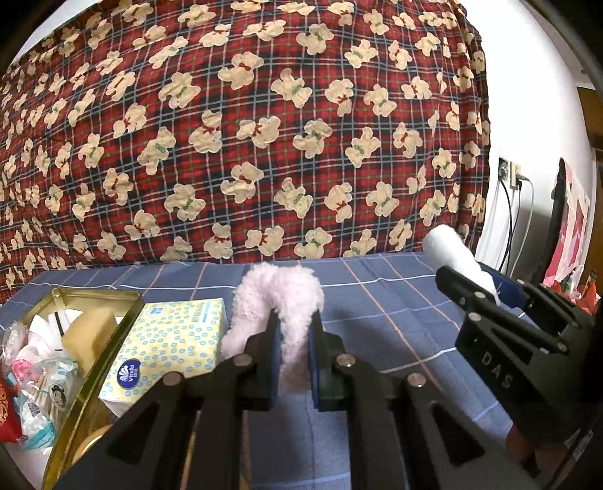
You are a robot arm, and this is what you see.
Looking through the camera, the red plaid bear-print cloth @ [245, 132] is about thirty-four centimetres away.
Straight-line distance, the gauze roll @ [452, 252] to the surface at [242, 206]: thirty-five centimetres.
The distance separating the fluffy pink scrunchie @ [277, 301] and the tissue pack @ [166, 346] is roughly eleven centimetres.
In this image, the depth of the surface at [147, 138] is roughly thirty centimetres.
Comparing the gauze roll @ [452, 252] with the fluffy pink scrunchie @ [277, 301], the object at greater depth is the gauze roll.
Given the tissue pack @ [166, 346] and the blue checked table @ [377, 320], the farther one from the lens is the blue checked table.
